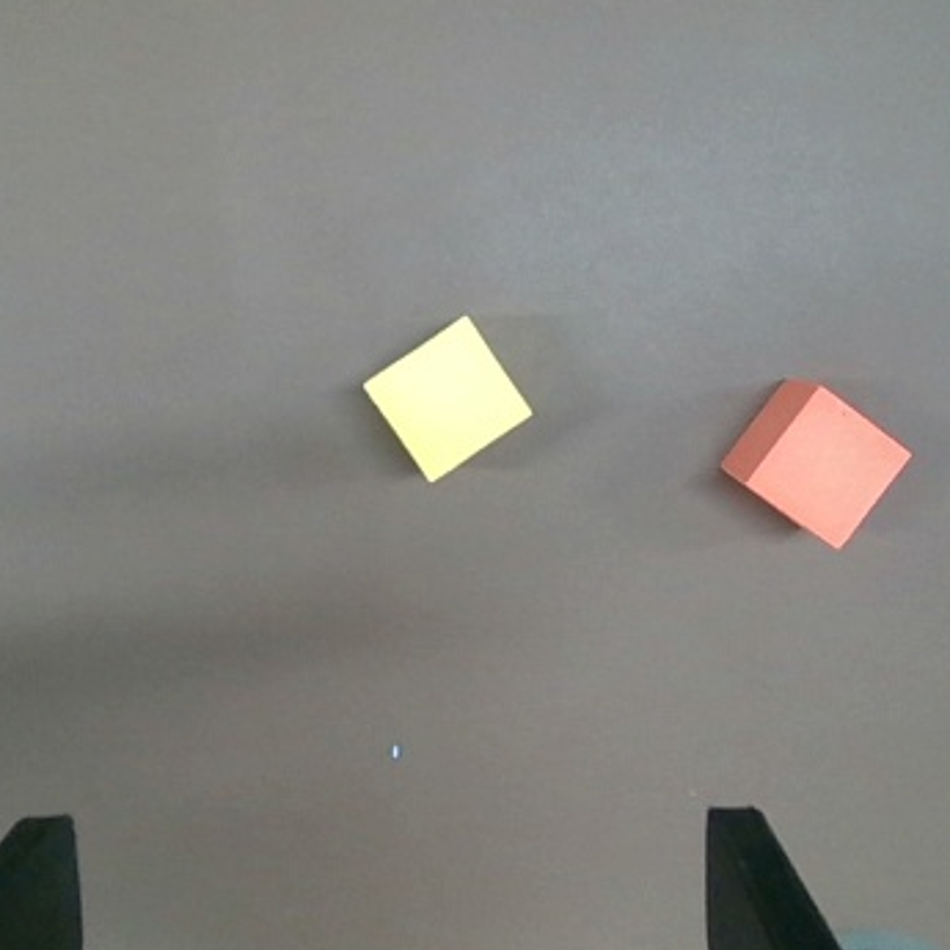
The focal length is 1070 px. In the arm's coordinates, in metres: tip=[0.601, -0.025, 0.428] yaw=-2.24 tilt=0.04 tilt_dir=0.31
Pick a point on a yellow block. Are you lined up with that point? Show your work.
Yellow block: at (447, 397)
Spot straight below the gripper: (462, 476)
Offset right in the picture ≈ -0.005 m
Offset up in the picture ≈ 0.046 m
Picture right, in the arm's axes = (cos(yaw), sin(yaw)) = (cos(-2.24), sin(-2.24)) = (-0.620, -0.784)
Picture up, in the arm's axes = (-sin(yaw), cos(yaw)) = (0.784, -0.620)
Move = offset right × picture right + offset up × picture up = -0.005 × (-0.620, -0.784) + 0.046 × (0.784, -0.620) = (0.039, -0.025) m
Target = tip + move = (0.601, -0.025) + (0.039, -0.025) = (0.640, -0.050) m
Distance to move = √(0.039² + (-0.025)²) = 0.046 m
Lined up (within 0.02 m)? 0.046 ≥ 0.02, so no
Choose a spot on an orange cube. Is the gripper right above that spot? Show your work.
Orange cube: at (816, 458)
Spot straight below the gripper: (462, 476)
Offset right in the picture ≈ 0.180 m
Offset up in the picture ≈ 0.012 m
Picture right, in the arm's axes = (cos(yaw), sin(yaw)) = (cos(-2.24), sin(-2.24)) = (-0.620, -0.784)
Picture up, in the arm's axes = (-sin(yaw), cos(yaw)) = (0.784, -0.620)
Move = offset right × picture right + offset up × picture up = 0.180 × (-0.620, -0.784) + 0.012 × (0.784, -0.620) = (-0.102, -0.149) m
Target = tip + move = (0.601, -0.025) + (-0.102, -0.149) = (0.499, -0.174) m
Distance to move = √((-0.102)² + (-0.149)²) = 0.181 m
Lined up (within 0.02 m)? 0.181 ≥ 0.02, so no
